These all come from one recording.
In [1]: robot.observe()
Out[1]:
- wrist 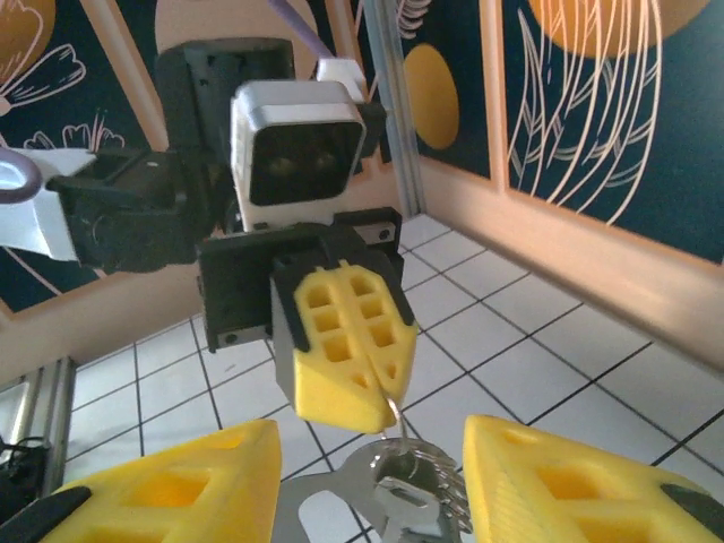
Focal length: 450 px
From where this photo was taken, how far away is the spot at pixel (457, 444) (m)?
approx. 0.48 m
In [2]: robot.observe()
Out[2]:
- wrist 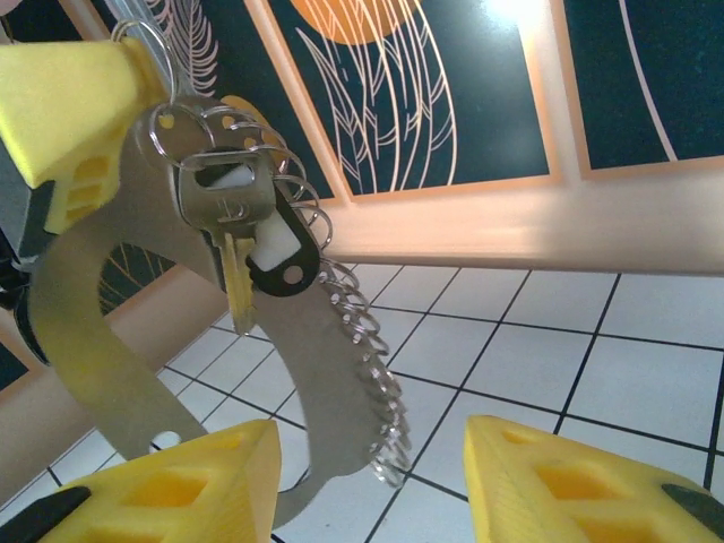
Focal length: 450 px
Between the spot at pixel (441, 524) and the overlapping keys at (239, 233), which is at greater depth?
the spot at pixel (441, 524)
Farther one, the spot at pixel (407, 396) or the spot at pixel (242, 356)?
the spot at pixel (242, 356)
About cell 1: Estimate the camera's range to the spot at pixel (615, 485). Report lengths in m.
approx. 0.06 m
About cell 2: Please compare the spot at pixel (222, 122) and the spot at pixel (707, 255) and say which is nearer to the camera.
the spot at pixel (222, 122)
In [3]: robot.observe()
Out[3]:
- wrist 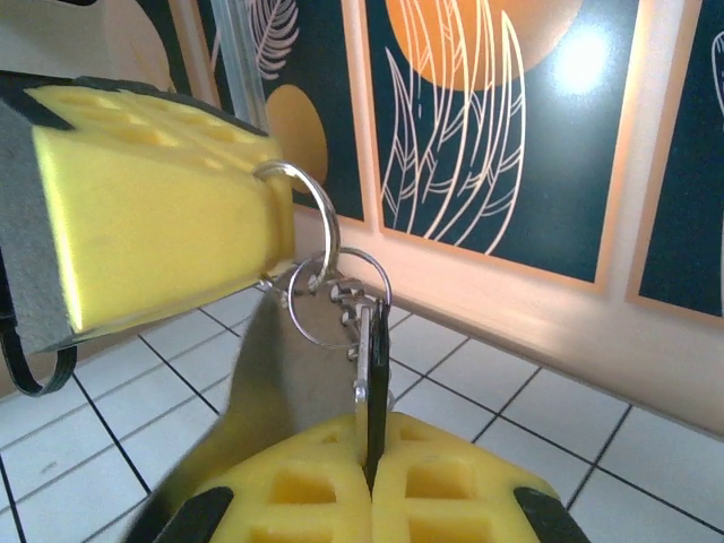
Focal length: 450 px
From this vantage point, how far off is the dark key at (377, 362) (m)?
approx. 0.07 m
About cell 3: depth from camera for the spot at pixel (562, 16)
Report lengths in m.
approx. 0.40 m
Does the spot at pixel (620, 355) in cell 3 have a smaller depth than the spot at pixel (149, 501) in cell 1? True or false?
false
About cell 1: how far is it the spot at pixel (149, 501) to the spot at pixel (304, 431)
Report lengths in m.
approx. 0.50 m
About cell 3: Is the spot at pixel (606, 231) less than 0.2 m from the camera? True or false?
false
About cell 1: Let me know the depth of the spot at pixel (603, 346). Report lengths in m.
approx. 0.54 m
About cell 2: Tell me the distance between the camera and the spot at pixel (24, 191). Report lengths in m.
approx. 0.11 m
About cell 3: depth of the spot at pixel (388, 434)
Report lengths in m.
approx. 0.08 m
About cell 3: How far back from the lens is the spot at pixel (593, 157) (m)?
approx. 0.43 m
